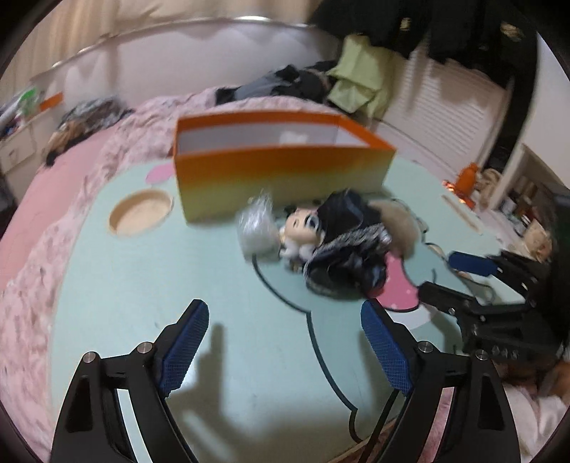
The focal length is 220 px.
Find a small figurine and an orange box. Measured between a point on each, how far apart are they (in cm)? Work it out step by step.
Small figurine: pixel (299, 235), depth: about 14.9 cm
Orange box: pixel (298, 156), depth: about 17.8 cm
Offset across the image: about 6.9 cm
Depth offset = 17.8 - 14.9 = 2.9 cm
Straight-line distance = sqrt(offset across the image^2 + depth offset^2) = sqrt(6.9^2 + 2.9^2) = 7.5 cm
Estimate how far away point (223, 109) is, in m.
0.59
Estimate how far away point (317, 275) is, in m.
0.14
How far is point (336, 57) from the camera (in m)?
1.07
